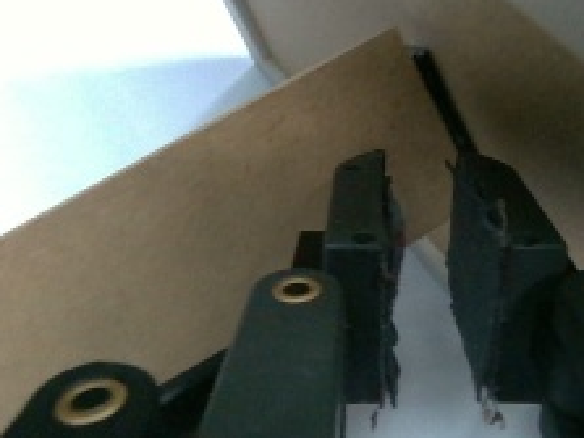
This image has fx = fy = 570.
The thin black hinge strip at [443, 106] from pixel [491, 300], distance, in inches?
I get 2.8 in.
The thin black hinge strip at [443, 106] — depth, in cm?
Approximately 13.8 cm.
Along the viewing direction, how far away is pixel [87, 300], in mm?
Close to 105 mm.
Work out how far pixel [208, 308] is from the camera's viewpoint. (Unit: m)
About 0.119 m.
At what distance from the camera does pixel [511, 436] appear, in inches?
About 7.6 in from the camera.
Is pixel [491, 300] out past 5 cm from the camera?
yes
